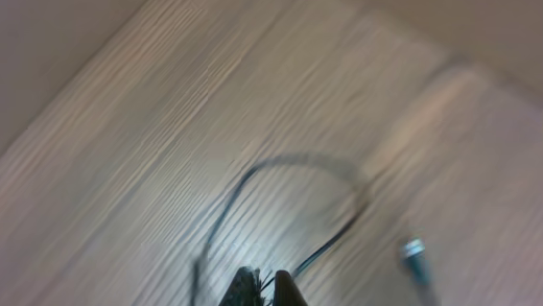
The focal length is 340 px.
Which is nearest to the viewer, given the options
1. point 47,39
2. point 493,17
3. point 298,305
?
point 298,305

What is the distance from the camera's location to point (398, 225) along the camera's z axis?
36.6cm

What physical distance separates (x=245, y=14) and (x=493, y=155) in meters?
0.352

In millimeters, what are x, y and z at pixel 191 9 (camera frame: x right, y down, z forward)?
(-110, -197, 469)

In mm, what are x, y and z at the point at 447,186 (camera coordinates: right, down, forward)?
(196, 37, 375)

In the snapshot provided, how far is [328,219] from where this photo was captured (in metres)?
0.373

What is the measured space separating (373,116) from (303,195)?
127 millimetres

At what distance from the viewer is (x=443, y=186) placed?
0.375 metres

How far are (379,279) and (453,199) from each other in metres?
0.121

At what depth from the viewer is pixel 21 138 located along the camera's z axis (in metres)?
0.429

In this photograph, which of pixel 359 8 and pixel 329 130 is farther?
pixel 359 8

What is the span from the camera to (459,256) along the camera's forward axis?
13.89 inches

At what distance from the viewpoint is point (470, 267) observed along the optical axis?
13.74 inches

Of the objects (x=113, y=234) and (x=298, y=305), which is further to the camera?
(x=113, y=234)

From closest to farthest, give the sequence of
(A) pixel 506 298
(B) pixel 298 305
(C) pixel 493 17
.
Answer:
(B) pixel 298 305 < (A) pixel 506 298 < (C) pixel 493 17

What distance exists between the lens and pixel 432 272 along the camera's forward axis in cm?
35.0

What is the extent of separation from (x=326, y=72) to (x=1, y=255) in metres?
0.442

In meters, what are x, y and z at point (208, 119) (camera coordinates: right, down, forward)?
(-0.078, -0.041, 0.419)

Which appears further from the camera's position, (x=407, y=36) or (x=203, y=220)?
(x=407, y=36)

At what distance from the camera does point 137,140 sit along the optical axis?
416 mm

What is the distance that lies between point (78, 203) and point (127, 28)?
24.2 centimetres

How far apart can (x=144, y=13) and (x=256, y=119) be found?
22.8 centimetres

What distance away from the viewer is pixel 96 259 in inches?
14.84
